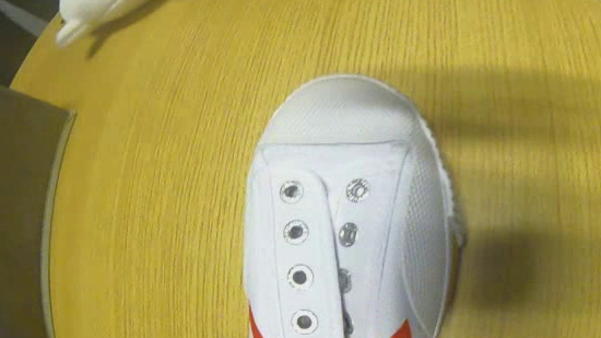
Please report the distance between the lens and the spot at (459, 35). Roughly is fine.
About 0.19 meters.
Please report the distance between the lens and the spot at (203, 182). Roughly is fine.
About 0.23 meters.
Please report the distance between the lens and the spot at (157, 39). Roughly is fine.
About 0.31 meters.
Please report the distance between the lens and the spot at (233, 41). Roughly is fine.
About 0.26 meters.
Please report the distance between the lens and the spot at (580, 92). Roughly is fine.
About 0.15 meters.
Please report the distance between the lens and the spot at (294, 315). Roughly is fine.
About 0.13 meters.
